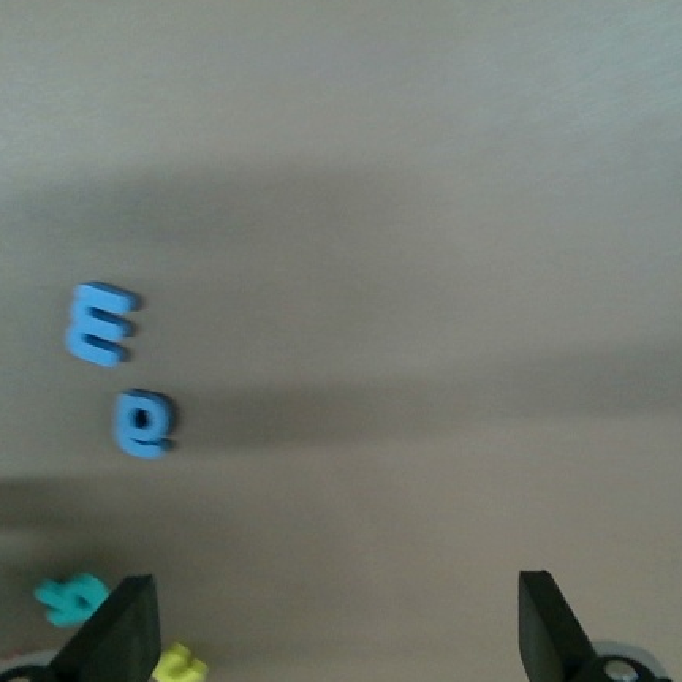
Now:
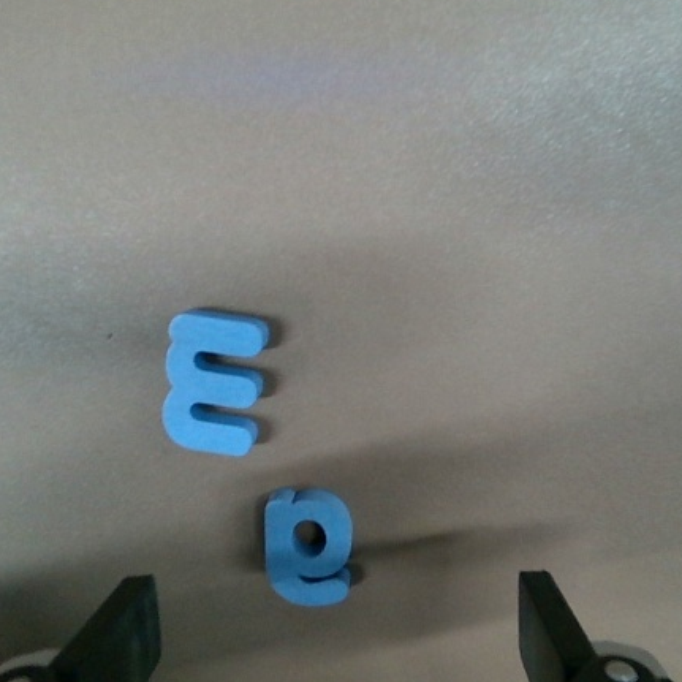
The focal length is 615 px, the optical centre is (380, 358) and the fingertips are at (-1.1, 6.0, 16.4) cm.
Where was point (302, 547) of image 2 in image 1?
[136, 423]
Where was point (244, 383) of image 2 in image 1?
[116, 328]
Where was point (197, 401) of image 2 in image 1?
[85, 332]
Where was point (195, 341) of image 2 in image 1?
[88, 300]
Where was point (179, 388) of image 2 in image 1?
[75, 323]
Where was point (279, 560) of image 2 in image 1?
[119, 427]
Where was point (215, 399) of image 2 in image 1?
[97, 333]
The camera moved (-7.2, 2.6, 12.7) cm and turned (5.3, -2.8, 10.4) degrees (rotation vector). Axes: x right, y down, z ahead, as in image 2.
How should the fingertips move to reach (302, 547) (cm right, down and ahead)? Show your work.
In image 1: (136, 423)
Lens distortion: small
With the camera's turn undone = (136, 423) rotated by (-5.3, 2.8, -10.4) degrees = (187, 520)
Parallax in x = 187 - 302 = -115 px
Pixels from centre = 187 - 380 = -193 px
Depth = (focal length * move right - pixels from centre * move ahead) / parallax = (615 * (-7.2) - (-193) * 12.7) / (-115) = (-4428 - (-2451.1)) / (-115) = -1976.9 / (-115) = 17.2 cm
Right of the camera = (x - centre x) * depth / focal length = (302 - 380) * 17.2 / 615 = -2.2 cm
Down from the camera = (y - centre y) * depth / focal length = (547 - 358) * 17.2 / 615 = 5.3 cm
Offset = (right, down, depth) - fingertips = (-2.2, 5.3, 17.2) - (-1.1, 6.0, 16.4) = (-1.1, -0.7, 0.8) cm
Between the fingers? maybe
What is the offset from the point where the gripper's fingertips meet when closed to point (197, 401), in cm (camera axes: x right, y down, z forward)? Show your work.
In image 1: (85, 332)
Lens distortion: small
With the camera's turn undone = (85, 332) rotated by (-5.3, 2.8, -10.4) degrees = (125, 439)
Parallax in x = 125 - 197 = -72 px
Pixels from centre = 125 - 380 = -255 px
Depth = (focal length * move right - pixels from centre * move ahead) / parallax = (615 * (-7.2) - (-255) * 12.7) / (-72) = (-4428 - (-3238.5)) / (-72) = -1189.5 / (-72) = 16.5 cm
Right of the camera = (x - centre x) * depth / focal length = (197 - 380) * 16.5 / 615 = -4.9 cm
Down from the camera = (y - centre y) * depth / focal length = (401 - 358) * 16.5 / 615 = 1.2 cm
Offset = (right, down, depth) - fingertips = (-4.9, 1.2, 16.5) - (-1.1, 6.0, 16.4) = (-3.8, -4.8, 0.1) cm
Between the fingers? no
